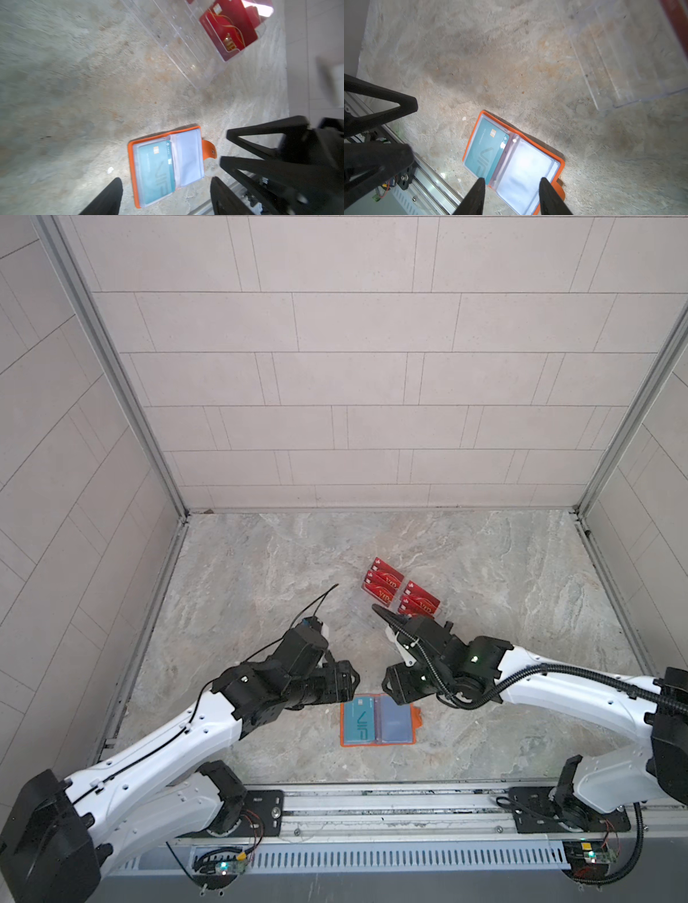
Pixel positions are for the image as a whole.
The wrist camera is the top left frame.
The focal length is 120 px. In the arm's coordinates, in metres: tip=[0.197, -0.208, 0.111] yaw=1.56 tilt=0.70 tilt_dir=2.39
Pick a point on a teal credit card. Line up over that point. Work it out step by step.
Teal credit card: at (158, 171)
Going straight down, the gripper lands at: (131, 152)
Error right in the image ≈ 0.041 m
Error up in the image ≈ -0.031 m
Image right, in the arm's axes = (cos(yaw), sin(yaw)) = (cos(1.56), sin(1.56)) = (0.011, 1.000)
Image up, in the arm's axes = (-sin(yaw), cos(yaw)) = (-1.000, 0.011)
Move = error right × image right + error up × image up = 0.041 × (0.011, 1.000) + (-0.031) × (-1.000, 0.011) = (0.031, 0.041) m
Target = tip + move = (0.197, -0.208) + (0.031, 0.041) = (0.228, -0.167) m
Length of the move = √(0.031² + 0.041²) = 0.051 m
Lined up before the move (within 0.02 m)? 0.051 ≥ 0.02, so no
